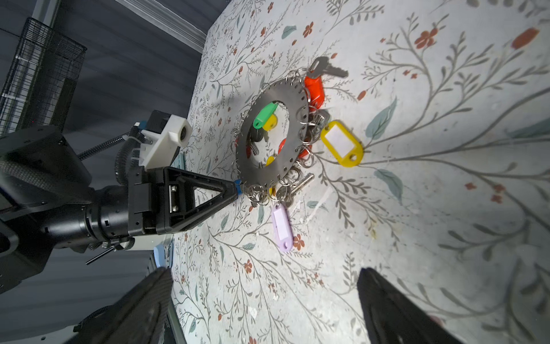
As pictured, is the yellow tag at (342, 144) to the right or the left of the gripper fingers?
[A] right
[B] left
A
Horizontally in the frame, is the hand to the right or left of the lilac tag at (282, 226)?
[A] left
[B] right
A
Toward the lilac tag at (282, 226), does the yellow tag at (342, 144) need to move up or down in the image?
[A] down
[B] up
A
